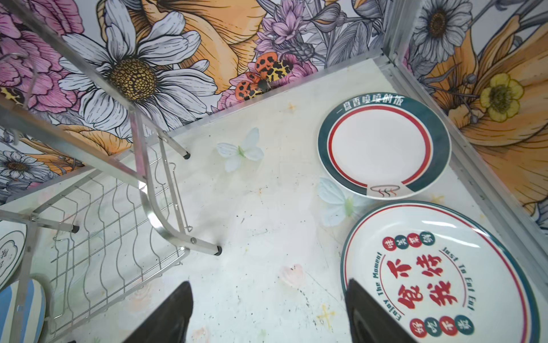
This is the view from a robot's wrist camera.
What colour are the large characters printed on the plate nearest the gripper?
Red
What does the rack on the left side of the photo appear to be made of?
The rack appears to be made of metal tubing and wire.
gap between jaw tips and the red-lettered plate at pixel <439, 279>? (Unit: metres) Number only.
0.289
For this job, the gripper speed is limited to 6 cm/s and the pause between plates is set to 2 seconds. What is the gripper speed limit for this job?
6 cm/s
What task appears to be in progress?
Arranging plates, possibly with a rack
How far ahead of the fingertips is the teal-rimmed plate at pixel <384, 148>, measured along the gripper's pointing direction? (Unit: metres) Number only.
0.271
